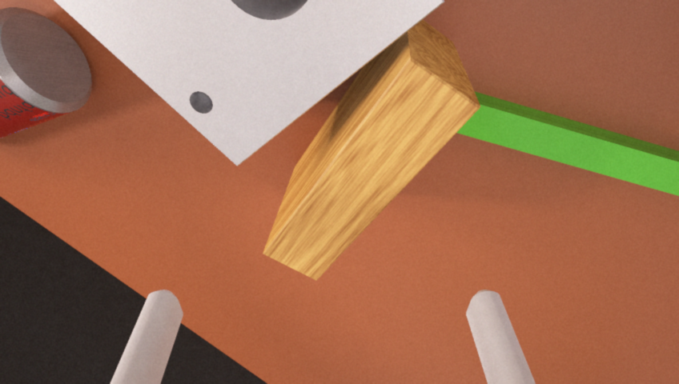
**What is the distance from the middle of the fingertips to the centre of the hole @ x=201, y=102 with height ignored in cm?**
6.4

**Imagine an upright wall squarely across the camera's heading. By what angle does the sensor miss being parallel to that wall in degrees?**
53

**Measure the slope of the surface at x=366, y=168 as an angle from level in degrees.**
0

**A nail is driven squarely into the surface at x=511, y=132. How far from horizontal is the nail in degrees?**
90

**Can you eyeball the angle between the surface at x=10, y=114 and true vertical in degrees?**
56

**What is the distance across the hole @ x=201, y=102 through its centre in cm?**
0.9

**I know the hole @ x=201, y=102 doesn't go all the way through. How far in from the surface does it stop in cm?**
1.3

